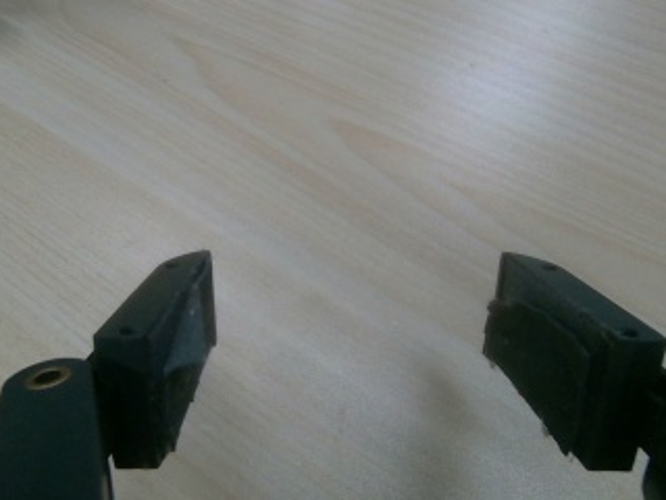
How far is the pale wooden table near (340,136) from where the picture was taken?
17.1 cm

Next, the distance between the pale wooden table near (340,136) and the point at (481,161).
5.3 cm

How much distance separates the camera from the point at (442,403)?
12.5 cm

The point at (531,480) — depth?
11.6 cm

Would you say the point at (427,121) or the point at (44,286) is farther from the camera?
the point at (427,121)

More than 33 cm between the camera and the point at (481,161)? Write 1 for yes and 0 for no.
0

